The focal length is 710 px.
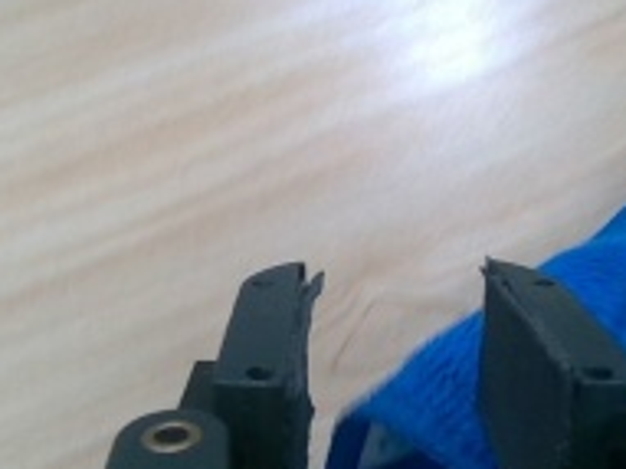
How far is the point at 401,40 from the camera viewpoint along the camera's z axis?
21.1 cm

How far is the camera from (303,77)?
0.204 m

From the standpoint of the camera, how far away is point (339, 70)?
204mm

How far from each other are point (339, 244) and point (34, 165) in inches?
3.34

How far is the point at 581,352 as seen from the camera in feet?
0.255

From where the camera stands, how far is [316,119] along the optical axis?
19.3 cm

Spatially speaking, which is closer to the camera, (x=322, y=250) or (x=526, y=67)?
(x=322, y=250)

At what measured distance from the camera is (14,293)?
0.163 m

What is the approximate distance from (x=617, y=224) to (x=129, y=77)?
0.138 metres

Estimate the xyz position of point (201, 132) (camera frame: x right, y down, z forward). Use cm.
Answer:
(-3.0, -2.7, 19.2)

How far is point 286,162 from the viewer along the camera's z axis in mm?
183

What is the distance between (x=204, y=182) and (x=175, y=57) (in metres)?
0.052

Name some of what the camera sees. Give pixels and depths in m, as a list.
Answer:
- hem (381,447): 0.116 m

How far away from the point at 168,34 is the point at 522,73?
0.345 ft

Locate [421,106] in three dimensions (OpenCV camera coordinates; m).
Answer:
(0.029, -0.034, 0.193)

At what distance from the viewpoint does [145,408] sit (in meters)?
0.142

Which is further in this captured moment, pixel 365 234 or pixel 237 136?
pixel 237 136

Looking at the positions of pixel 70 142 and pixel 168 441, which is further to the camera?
pixel 70 142
